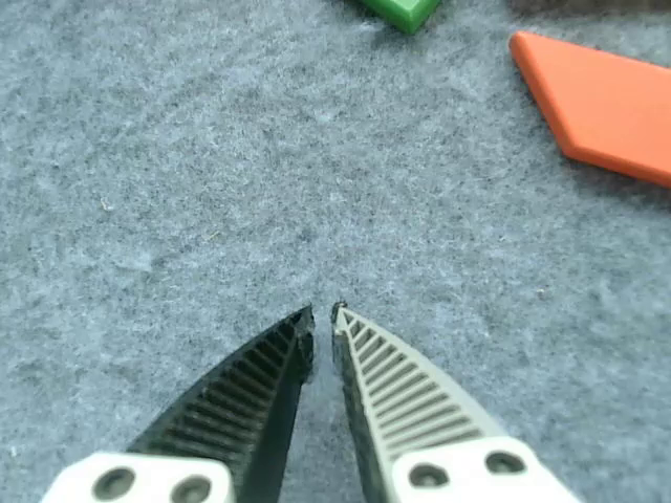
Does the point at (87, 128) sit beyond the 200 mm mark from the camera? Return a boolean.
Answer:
false
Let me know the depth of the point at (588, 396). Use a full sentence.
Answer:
The camera sees the point at (588, 396) at a depth of 11.9 cm.
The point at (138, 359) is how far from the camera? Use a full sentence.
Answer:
Along the camera's viewing axis, the point at (138, 359) is 14.1 cm out.
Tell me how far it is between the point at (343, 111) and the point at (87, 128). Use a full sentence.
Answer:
distance from the point at (343, 111) to the point at (87, 128) is roughly 8.1 cm
